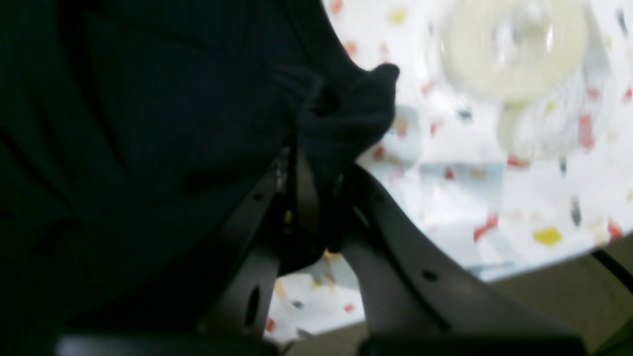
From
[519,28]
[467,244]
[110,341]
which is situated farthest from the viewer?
[467,244]

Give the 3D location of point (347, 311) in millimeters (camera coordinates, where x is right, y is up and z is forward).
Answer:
(21, -92, 187)

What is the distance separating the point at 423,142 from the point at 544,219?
79 millimetres

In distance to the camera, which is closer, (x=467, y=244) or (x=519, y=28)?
(x=519, y=28)

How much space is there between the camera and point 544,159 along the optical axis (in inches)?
5.74

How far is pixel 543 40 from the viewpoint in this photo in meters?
0.13

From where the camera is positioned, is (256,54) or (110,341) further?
(256,54)

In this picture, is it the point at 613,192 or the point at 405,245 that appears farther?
the point at 613,192

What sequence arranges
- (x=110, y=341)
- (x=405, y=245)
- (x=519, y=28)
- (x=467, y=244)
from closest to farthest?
(x=110, y=341)
(x=405, y=245)
(x=519, y=28)
(x=467, y=244)

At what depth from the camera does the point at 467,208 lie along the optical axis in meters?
0.16

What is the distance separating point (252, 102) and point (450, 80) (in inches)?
4.37

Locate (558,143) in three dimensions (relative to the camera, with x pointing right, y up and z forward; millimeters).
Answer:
(128, 19, 143)

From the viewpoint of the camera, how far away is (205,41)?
15.9 centimetres

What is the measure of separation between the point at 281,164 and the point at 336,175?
2.1 cm

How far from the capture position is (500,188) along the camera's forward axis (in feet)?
0.50

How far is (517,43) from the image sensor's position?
0.13m

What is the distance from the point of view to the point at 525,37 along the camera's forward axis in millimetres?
133

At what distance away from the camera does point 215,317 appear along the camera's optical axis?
4.8 cm

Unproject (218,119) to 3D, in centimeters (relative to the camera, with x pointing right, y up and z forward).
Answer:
(-6.0, 3.5, 16.4)

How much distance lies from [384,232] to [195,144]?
0.461 feet

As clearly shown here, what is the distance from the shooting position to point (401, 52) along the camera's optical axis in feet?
0.49

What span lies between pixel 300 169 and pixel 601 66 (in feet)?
0.53

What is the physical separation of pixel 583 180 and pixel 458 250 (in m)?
0.07
